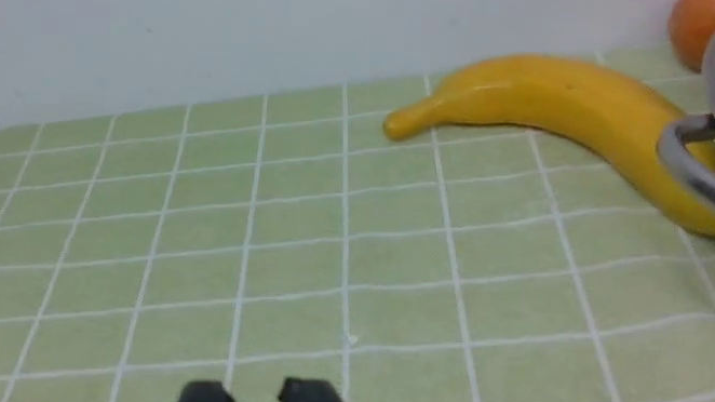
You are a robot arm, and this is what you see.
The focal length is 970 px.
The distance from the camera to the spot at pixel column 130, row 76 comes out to 56.6 cm.
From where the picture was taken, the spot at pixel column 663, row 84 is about 53.1 cm away.
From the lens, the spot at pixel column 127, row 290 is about 43.3 cm away.
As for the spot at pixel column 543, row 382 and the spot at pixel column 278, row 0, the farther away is the spot at pixel column 278, row 0.
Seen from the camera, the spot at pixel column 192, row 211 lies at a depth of 48.1 cm.
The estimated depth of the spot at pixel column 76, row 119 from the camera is 58.0 cm.
